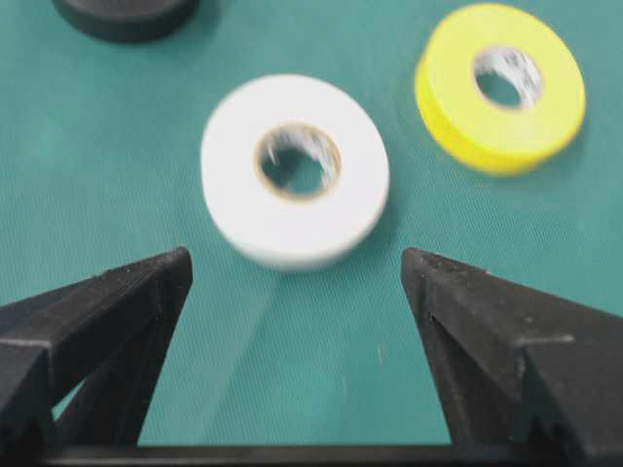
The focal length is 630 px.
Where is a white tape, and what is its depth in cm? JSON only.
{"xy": [360, 179], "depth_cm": 26.0}
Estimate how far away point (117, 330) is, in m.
0.109
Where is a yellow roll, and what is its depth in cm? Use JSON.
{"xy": [458, 108], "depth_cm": 28.0}
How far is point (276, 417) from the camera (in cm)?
24.3
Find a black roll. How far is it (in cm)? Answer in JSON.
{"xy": [122, 15], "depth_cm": 26.8}
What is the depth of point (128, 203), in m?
0.261
